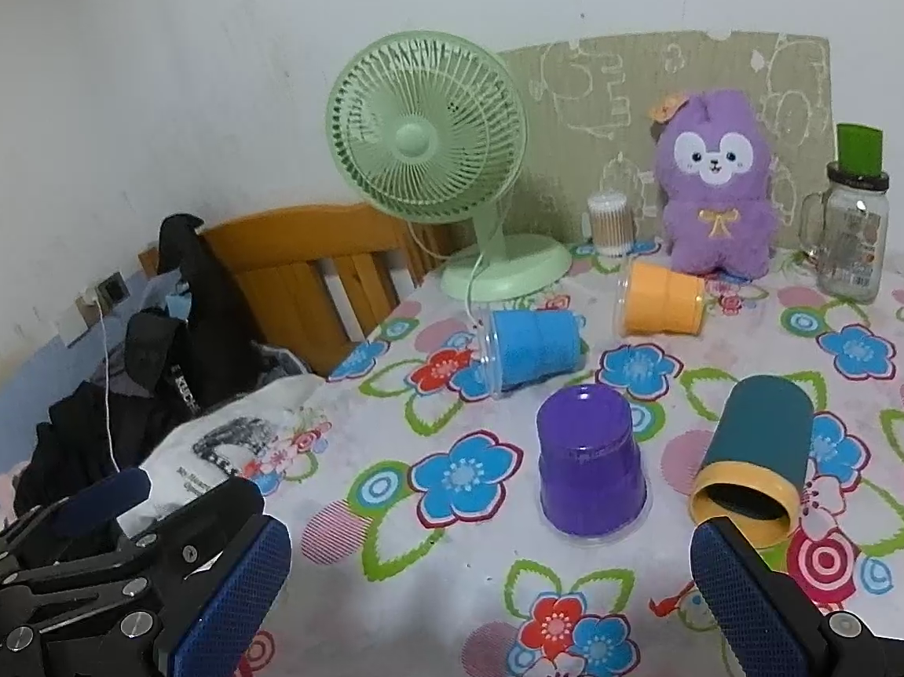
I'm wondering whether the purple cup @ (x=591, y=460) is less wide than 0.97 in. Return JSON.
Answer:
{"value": false}
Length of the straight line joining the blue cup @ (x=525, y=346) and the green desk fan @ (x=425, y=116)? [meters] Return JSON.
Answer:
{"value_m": 0.247}
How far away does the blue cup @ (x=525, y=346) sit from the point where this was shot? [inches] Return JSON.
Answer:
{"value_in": 15.5}
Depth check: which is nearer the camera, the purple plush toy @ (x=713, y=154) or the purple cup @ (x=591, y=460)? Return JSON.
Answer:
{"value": "purple cup"}
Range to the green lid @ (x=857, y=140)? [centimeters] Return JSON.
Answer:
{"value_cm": 32.0}
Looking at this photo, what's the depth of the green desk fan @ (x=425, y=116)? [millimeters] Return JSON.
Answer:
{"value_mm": 416}
